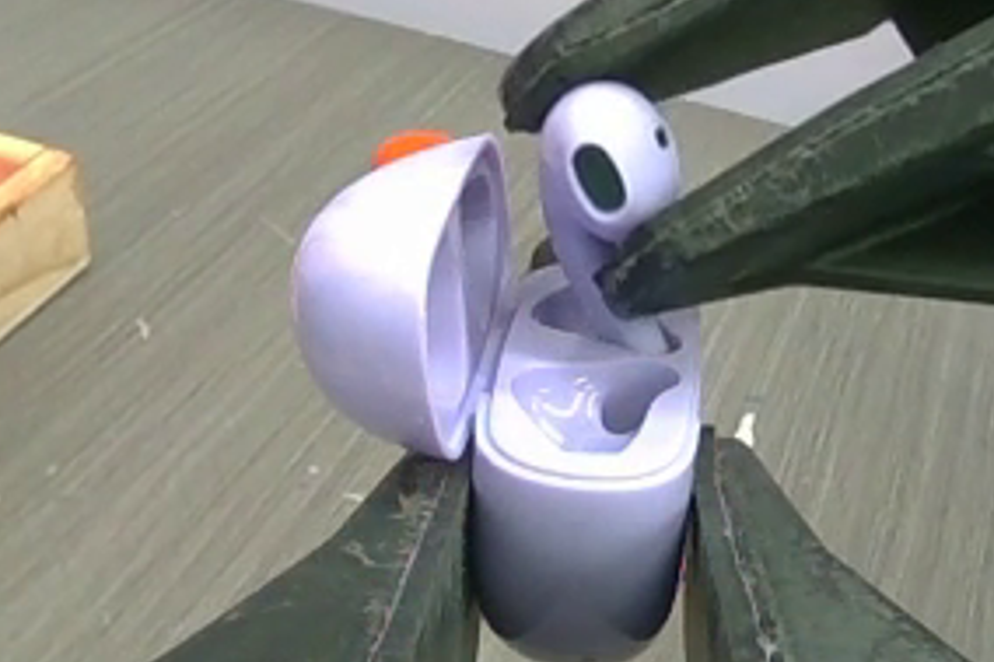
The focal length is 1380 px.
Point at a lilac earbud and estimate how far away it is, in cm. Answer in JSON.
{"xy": [607, 141], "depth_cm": 12.4}
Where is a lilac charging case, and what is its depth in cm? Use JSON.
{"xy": [453, 359], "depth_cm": 12.5}
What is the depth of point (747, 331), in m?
0.603
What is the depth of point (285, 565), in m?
0.459
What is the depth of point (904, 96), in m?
0.127
